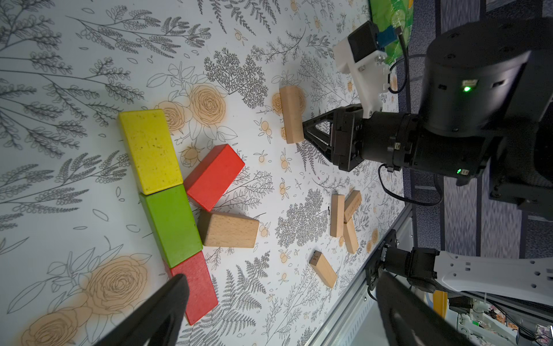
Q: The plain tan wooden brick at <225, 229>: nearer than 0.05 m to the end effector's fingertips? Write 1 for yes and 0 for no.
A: 0
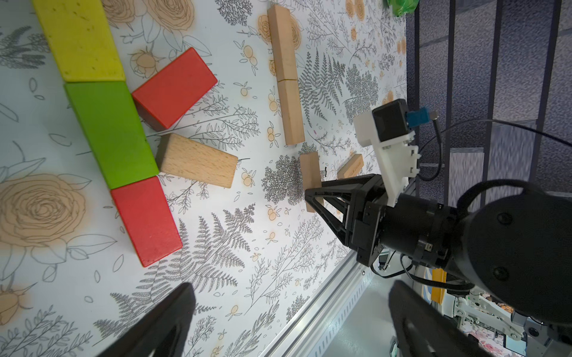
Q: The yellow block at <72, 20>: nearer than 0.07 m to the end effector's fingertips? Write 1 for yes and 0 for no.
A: 0
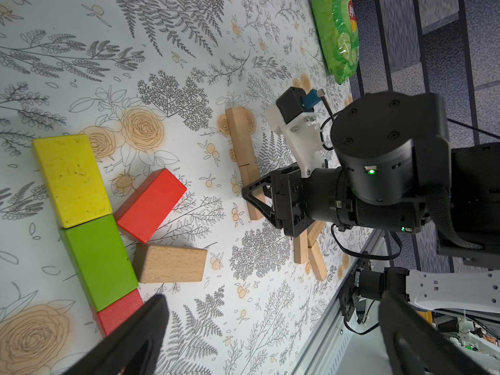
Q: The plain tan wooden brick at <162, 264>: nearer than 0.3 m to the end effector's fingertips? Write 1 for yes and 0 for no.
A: 1
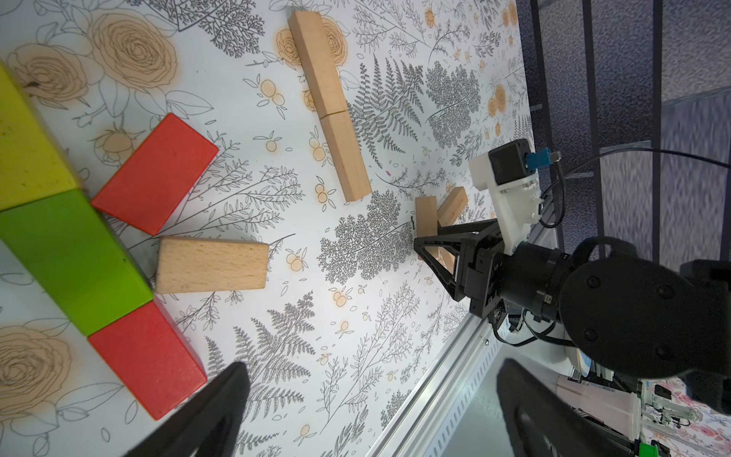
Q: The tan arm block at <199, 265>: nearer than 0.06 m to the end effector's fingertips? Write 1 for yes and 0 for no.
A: 0
